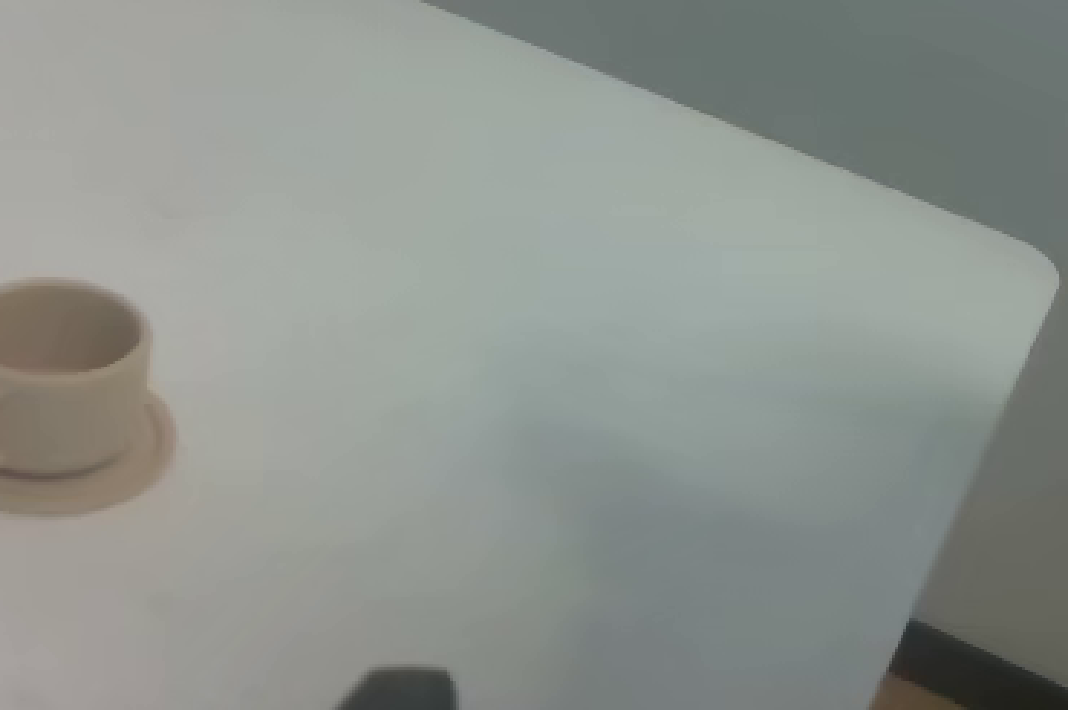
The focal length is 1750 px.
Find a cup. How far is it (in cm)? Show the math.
Location: (53, 353)
Edges: (41, 281), (41, 477)
Apparent size = 477 − 281 = 196 px
Physical size ≈ 5.6 cm
Depth = focal length × physical size / apparent size = 1750 × 5.6 / 196 = 50.0 cm
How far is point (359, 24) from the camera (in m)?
0.797
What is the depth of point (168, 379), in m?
0.552
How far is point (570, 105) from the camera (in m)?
0.783
